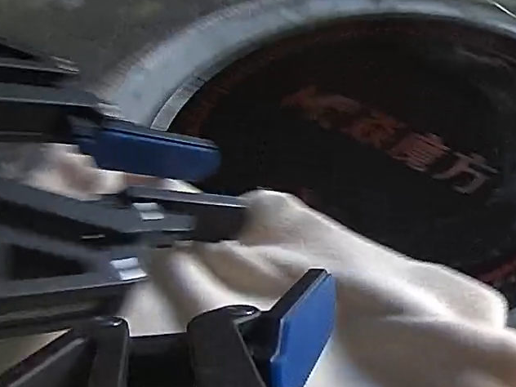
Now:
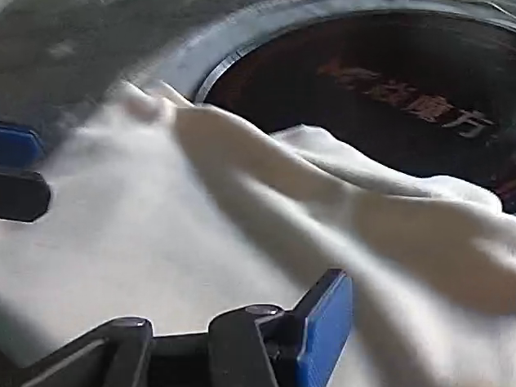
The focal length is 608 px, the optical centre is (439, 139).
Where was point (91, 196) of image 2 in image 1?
hidden
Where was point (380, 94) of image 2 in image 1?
[361, 133]
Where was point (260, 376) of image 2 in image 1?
on the gripper
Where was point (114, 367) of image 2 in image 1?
on the gripper
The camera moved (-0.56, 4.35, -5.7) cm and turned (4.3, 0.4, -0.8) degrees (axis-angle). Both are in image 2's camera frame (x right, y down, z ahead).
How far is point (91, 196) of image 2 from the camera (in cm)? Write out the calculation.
Match in image 1: hidden, so can't triangulate
Estimated depth ≈ 21.7 cm
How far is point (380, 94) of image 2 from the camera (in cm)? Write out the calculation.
Match in image 1: (361, 133)
Lens distortion: small
Corrected for the turn = (361, 133) rotated by (-4.3, -0.4, 0.8) degrees = (356, 178)
Shift in y = 178 − 94 = 84 px
Pixels from centre = 178 − 139 = 39 px
Depth = (focal length × move down − pixels from centre × move ahead) ÷ shift = (608 × 4.35 − 39 × (-5.7)) ÷ 84 = (2644.8 − (-222.3)) ÷ 84 = 2867.1 ÷ 84 = 34.1 cm
